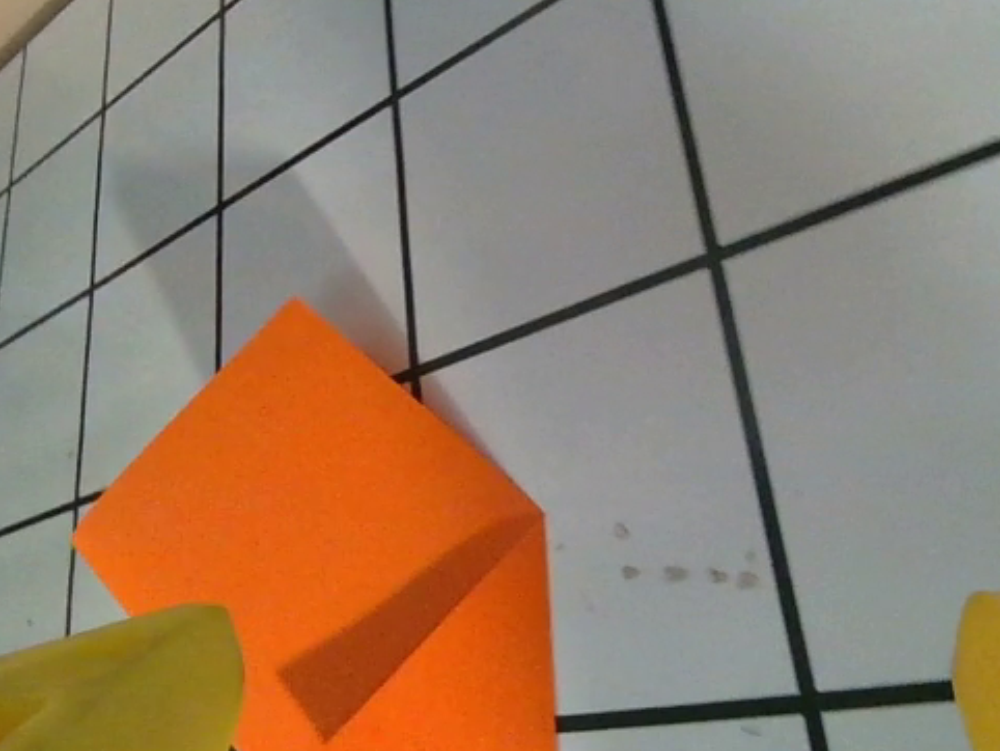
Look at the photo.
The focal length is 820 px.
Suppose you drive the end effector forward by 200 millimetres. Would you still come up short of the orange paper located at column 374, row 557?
no

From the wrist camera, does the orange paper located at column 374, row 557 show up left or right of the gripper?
left

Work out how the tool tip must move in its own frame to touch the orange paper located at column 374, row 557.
left 55 millimetres, down 74 millimetres, forward 99 millimetres

